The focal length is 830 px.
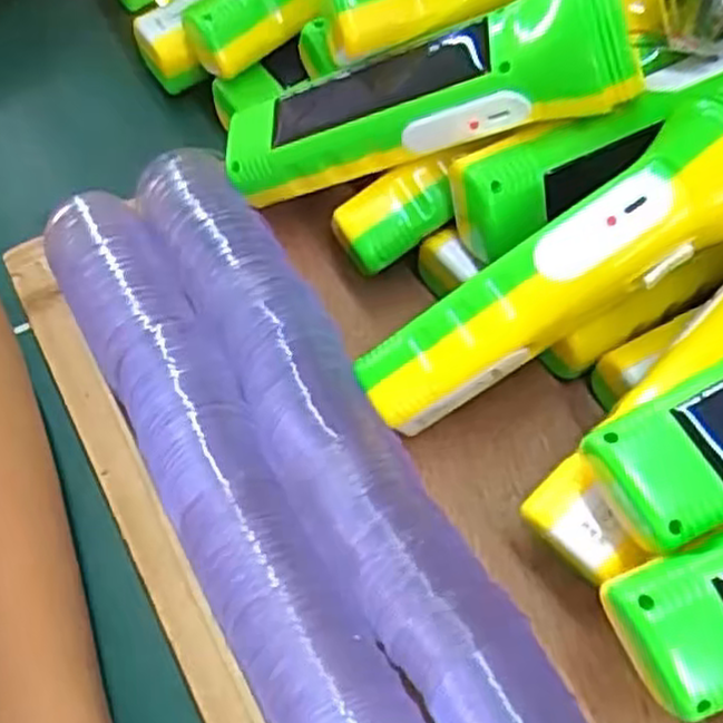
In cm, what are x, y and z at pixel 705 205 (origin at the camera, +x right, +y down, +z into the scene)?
(11.3, -5.2, 30.5)

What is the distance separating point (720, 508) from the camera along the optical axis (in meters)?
0.262

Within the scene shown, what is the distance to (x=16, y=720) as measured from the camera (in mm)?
240

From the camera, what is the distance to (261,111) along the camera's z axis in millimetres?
364

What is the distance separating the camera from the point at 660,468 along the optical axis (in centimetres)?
26.7

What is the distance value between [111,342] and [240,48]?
153 mm

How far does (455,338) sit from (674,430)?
3.16 inches

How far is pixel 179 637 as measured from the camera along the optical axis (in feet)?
0.959

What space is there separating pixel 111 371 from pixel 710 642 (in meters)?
0.229

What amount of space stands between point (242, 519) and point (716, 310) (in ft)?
0.596

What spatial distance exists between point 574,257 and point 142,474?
178 millimetres

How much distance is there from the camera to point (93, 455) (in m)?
0.320

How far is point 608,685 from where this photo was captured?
31.4 cm

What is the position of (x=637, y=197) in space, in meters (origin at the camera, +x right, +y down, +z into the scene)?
(0.092, -0.056, 0.307)

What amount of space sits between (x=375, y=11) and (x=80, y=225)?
0.479 feet

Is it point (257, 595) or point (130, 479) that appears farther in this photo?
point (130, 479)

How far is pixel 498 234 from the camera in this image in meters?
0.338

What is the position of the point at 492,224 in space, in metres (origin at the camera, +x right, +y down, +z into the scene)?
(0.048, -0.052, 0.335)

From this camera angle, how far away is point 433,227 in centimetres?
35.7
